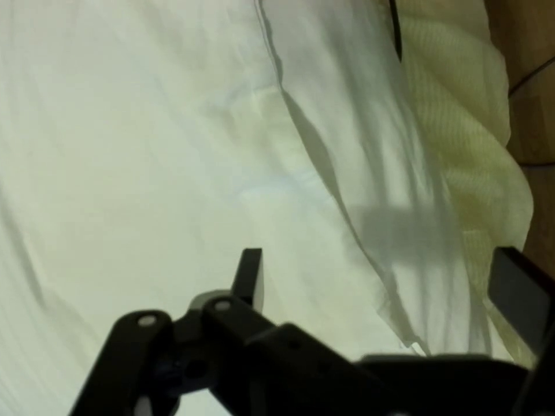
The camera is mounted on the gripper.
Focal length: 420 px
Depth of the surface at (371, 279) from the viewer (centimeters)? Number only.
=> 25.1
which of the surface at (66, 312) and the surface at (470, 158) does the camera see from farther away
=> surface at (470, 158)
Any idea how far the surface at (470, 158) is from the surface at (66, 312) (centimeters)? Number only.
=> 38.8
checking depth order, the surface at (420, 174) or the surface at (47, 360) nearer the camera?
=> surface at (420, 174)
